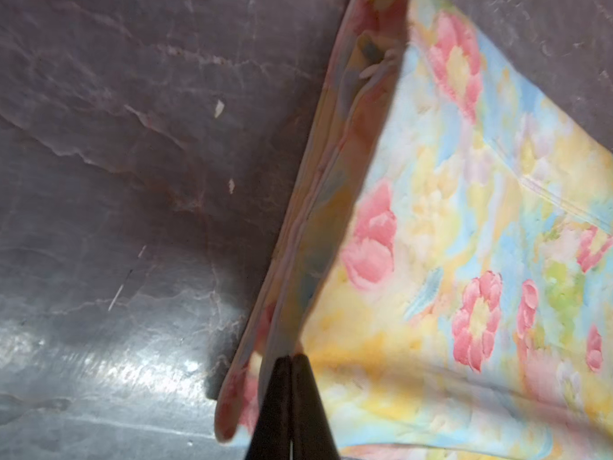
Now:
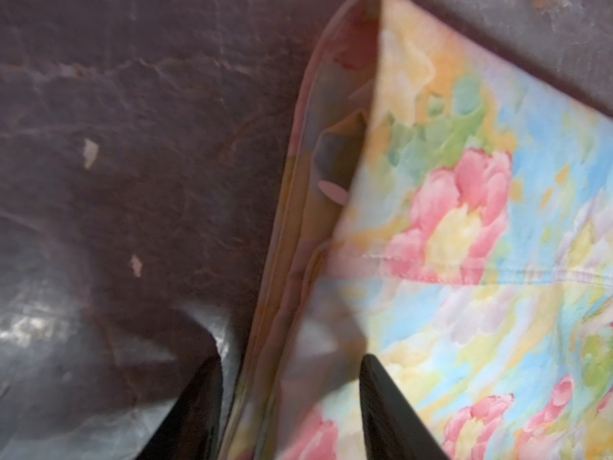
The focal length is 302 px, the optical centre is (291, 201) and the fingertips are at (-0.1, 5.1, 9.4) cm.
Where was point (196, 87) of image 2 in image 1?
[280, 81]
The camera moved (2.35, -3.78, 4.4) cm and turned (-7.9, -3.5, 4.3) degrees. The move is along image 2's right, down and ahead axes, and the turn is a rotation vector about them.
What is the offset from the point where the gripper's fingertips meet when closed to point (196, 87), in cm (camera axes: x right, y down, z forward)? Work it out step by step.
Same point in image 1: (280, 81)
Lens distortion: small
Corrected for the turn = (280, 81) rotated by (7.9, 3.5, -4.3) degrees = (287, 30)
Parallax in x = 287 - 196 = 91 px
Pixels from centre = 287 - 291 = -4 px
Depth = (focal length * move right - pixels from centre * move ahead) / parallax = (302 * 2.35 - (-4) * 4.4) / 91 = (709.7 - (-17.6)) / 91 = 727.3 / 91 = 8.0 cm
Right of the camera ≈ -2.5 cm
Down from the camera ≈ -2.8 cm
Offset = (right, down, depth) - fingertips = (-2.5, -2.8, 8.0) - (-0.1, 5.1, 9.4) = (-2.4, -7.9, -1.4) cm
Between the fingers? no
